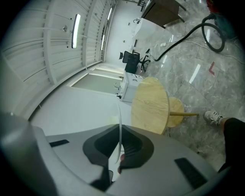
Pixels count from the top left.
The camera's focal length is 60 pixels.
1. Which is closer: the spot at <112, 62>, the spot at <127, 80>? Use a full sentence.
From the camera's viewpoint, the closer of the spot at <112, 62> and the spot at <127, 80> is the spot at <127, 80>.
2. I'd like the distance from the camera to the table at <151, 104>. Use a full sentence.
The camera depth at the table at <151, 104> is 377 millimetres.
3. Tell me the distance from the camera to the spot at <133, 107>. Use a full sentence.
The z-distance from the camera to the spot at <133, 107> is 724 millimetres.
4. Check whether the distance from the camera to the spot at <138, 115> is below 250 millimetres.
No
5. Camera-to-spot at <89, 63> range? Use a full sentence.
Along the camera's viewing axis, the spot at <89, 63> is 3032 millimetres out.
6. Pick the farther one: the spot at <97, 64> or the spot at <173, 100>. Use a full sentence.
Seen from the camera, of the spot at <97, 64> and the spot at <173, 100> the further one is the spot at <97, 64>.
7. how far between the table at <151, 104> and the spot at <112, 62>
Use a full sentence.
The real-world distance between the table at <151, 104> and the spot at <112, 62> is approximately 5363 millimetres.
